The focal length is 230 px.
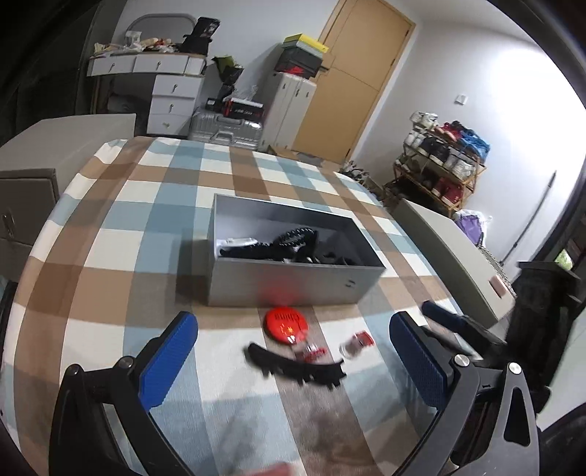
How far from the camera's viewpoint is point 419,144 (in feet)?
4.34

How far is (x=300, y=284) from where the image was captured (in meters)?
0.21

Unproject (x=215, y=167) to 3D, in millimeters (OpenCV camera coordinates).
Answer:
(-154, -163, 405)

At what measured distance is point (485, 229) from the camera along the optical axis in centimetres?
104.1

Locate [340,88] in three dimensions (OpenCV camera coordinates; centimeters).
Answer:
(47.0, -162.0, 180.3)

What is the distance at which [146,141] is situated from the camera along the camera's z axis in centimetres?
38.5

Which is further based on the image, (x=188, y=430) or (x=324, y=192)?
(x=324, y=192)

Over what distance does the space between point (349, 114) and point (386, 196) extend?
3.483ft

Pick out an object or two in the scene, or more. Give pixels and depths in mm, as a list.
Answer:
- shoe rack [439, 164]: 1233 mm
- black comb-like hair clip [296, 366]: 173 mm
- red round disc [286, 324]: 205 mm
- grey open box [285, 284]: 200 mm

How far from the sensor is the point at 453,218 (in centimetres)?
124.5

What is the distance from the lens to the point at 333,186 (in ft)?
1.80

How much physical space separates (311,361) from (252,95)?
70.47 inches

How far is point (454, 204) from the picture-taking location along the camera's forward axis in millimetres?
1201

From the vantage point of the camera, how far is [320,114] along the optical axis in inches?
77.83

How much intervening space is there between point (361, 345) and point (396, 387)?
0.07 metres

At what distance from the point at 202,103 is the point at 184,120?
0.19 metres

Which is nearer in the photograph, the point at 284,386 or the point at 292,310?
the point at 284,386

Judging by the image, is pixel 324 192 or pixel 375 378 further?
pixel 324 192
